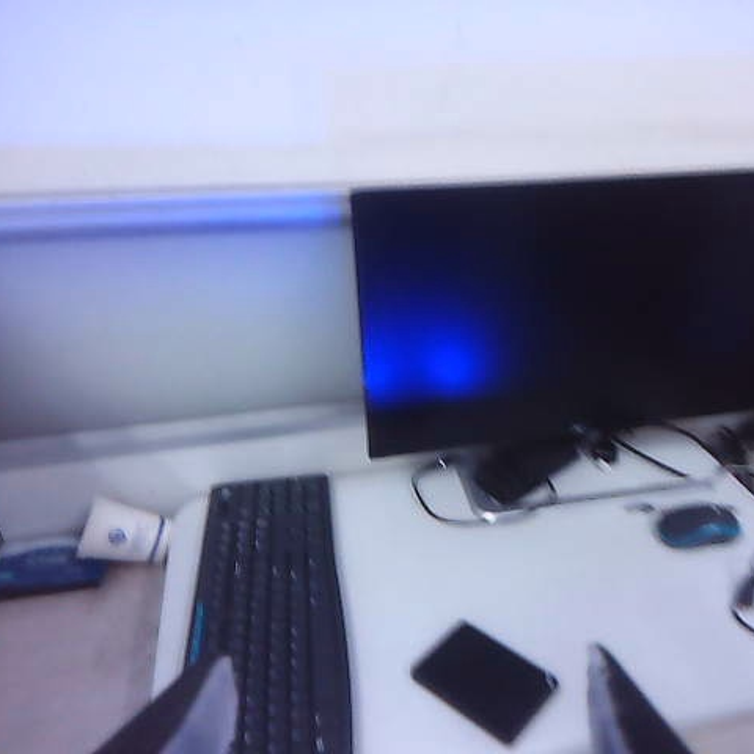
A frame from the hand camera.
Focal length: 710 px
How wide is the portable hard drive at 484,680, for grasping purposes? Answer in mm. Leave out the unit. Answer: 79
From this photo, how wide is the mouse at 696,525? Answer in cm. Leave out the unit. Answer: 5.1
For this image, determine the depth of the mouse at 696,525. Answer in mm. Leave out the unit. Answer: 843
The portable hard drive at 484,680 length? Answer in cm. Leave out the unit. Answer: 11.5
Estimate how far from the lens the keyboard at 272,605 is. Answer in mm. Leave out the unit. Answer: 725
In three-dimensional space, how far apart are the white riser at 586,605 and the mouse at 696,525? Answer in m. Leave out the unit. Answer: 0.177
